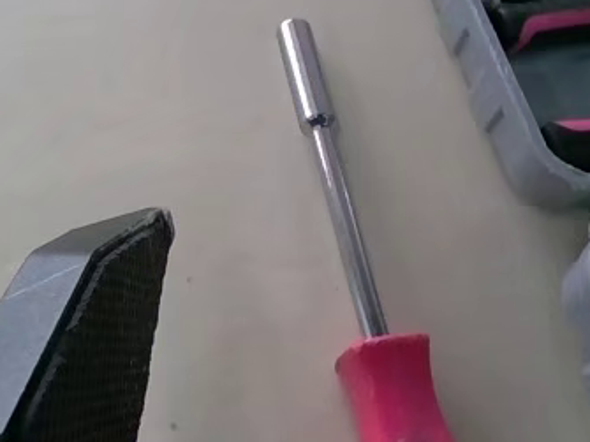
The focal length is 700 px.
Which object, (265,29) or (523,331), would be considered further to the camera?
(265,29)

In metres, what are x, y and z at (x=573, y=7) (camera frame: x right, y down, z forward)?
(0.077, -0.059, 0.182)

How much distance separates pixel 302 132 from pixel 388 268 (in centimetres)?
3.9

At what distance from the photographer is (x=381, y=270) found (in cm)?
15.7

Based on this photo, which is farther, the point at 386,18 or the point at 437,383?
the point at 386,18

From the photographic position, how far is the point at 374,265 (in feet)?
0.52

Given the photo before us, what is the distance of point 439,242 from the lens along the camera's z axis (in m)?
0.16

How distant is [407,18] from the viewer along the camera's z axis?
0.617ft

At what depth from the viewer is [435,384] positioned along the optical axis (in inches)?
5.85

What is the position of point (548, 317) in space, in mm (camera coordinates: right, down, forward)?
(59, 22, 157)

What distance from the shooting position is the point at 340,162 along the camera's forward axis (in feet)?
0.55

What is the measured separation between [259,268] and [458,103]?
0.231 ft

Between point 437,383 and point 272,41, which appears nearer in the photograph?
point 437,383

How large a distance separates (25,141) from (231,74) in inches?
2.01

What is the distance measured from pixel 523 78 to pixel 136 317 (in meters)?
0.13

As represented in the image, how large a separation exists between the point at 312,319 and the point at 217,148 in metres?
0.05

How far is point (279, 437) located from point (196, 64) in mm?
91

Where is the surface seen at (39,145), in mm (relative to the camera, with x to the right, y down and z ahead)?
(-57, -17, 156)

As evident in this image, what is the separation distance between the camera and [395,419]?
13.4 cm

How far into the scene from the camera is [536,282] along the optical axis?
0.16 meters

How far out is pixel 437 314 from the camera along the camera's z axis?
15.5 centimetres
